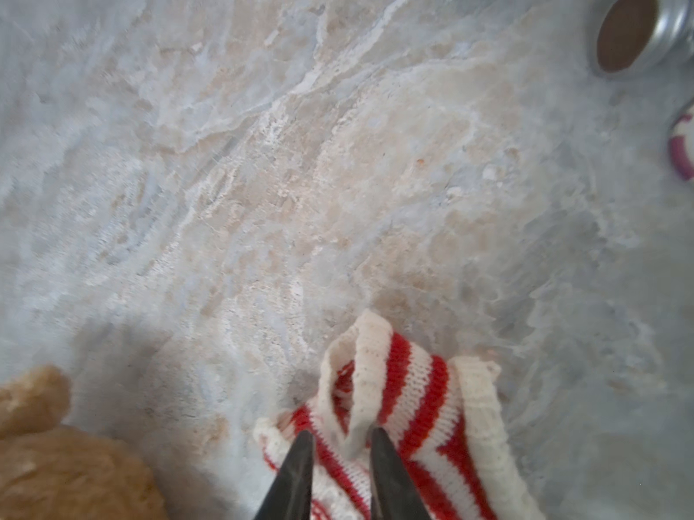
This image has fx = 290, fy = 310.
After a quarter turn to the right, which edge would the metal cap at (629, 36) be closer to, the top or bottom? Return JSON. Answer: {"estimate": "bottom"}
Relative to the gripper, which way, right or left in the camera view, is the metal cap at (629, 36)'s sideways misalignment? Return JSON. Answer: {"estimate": "right"}
